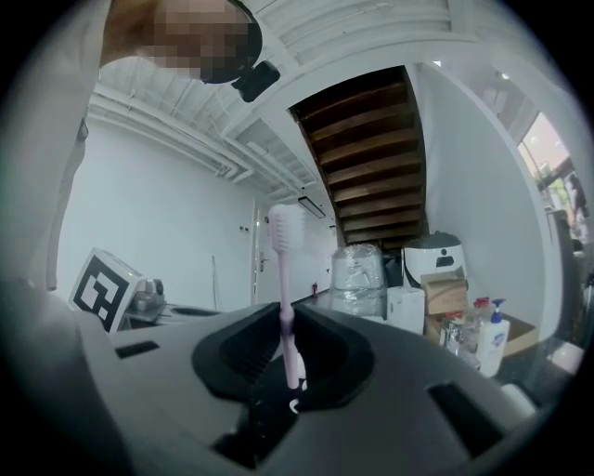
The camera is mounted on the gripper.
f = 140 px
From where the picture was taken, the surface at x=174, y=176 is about four feet away.
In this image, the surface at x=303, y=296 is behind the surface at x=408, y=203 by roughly six feet.
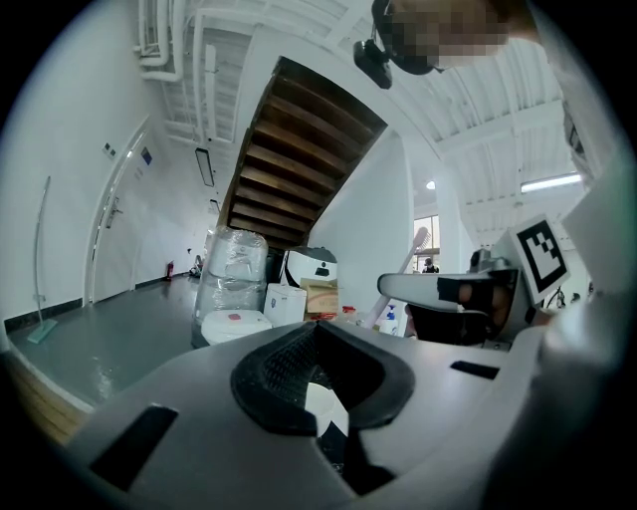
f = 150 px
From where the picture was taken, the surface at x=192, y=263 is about twelve feet away.
